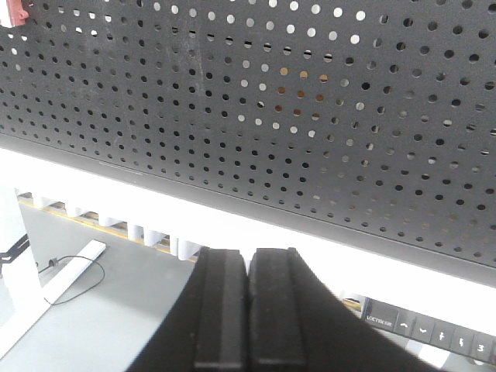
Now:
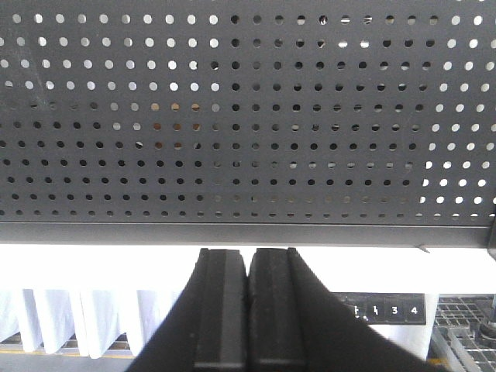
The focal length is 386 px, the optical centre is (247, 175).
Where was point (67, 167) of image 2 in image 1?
[209, 145]
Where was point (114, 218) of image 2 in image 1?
[237, 194]
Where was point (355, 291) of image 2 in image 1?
[445, 320]
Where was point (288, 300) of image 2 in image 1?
on the gripper
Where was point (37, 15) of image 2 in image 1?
[212, 14]
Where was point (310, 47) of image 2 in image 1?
[473, 89]
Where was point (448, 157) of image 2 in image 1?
out of view
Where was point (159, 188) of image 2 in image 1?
[281, 181]
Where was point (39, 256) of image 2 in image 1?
[172, 208]
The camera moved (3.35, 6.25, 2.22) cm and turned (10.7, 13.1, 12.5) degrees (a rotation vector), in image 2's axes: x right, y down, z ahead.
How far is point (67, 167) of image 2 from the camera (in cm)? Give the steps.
In image 1: (209, 145)
Lens distortion: small
Corrected for the turn = (209, 145) rotated by (-10.7, -13.1, -12.5) degrees = (118, 237)
Disparity in y = 237 − 167 = 70 px
Pixels from centre = 237 − 175 = 62 px
Depth = (focal length × move down − pixels from centre × move ahead) ÷ disparity = (386 × 6.25 − 62 × 2.22) ÷ 70 = (2412.5 − 137.64) ÷ 70 = 2274.86 ÷ 70 = 32.5 cm
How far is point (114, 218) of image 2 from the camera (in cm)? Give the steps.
In image 1: (237, 194)
Lens distortion: small
Corrected for the turn = (237, 194) rotated by (-10.7, -13.1, -12.5) degrees = (158, 281)
Disparity in y = 281 − 218 = 63 px
Pixels from centre = 281 − 175 = 106 px
Depth = (focal length × move down − pixels from centre × move ahead) ÷ disparity = (386 × 6.25 − 106 × 2.22) ÷ 63 = (2412.5 − 235.32) ÷ 63 = 2177.18 ÷ 63 = 34.6 cm
